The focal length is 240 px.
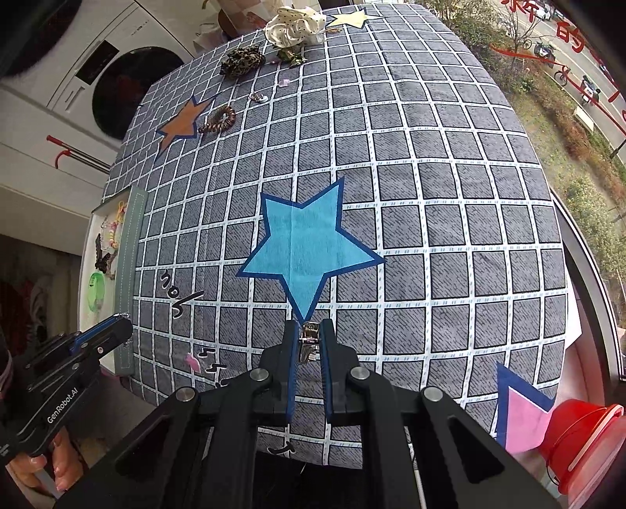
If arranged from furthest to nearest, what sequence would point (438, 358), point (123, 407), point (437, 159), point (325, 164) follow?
point (123, 407)
point (325, 164)
point (437, 159)
point (438, 358)

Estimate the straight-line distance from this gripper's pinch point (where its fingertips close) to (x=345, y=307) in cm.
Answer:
7.5

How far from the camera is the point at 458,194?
0.180 metres

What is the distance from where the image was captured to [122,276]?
276mm

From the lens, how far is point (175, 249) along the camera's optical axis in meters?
0.275

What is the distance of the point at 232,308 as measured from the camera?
231 mm

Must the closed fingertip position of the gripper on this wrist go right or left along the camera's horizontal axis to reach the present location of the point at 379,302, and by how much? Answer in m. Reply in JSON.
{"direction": "right", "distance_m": 0.059}

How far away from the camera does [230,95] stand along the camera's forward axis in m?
0.304

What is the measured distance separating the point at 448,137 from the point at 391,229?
12.5cm

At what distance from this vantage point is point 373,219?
20.2 cm

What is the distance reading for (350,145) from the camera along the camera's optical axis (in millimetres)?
221

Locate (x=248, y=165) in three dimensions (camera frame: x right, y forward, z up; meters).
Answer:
(-0.068, 0.258, 0.118)

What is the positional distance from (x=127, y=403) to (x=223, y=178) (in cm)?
163.7

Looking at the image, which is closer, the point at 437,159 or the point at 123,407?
the point at 437,159

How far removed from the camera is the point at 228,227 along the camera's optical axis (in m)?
0.249

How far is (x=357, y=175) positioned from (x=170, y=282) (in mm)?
249

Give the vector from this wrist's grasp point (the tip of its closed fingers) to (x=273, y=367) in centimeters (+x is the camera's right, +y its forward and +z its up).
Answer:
(-1.3, -4.9, 0.0)

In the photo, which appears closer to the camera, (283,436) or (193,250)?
(283,436)

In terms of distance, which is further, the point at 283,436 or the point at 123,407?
the point at 123,407

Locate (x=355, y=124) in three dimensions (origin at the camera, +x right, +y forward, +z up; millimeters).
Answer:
(53, 225, 154)

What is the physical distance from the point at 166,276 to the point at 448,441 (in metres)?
0.319

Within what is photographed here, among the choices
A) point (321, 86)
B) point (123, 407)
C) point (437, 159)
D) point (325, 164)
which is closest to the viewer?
point (437, 159)

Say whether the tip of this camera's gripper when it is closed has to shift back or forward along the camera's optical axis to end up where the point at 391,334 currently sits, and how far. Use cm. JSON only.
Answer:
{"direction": "forward", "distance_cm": 5.1}

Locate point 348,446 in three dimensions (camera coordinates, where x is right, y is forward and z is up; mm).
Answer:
(38, 172, -163)

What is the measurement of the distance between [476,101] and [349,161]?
188 millimetres

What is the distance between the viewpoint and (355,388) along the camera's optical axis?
6.9cm

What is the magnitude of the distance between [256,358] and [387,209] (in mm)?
182
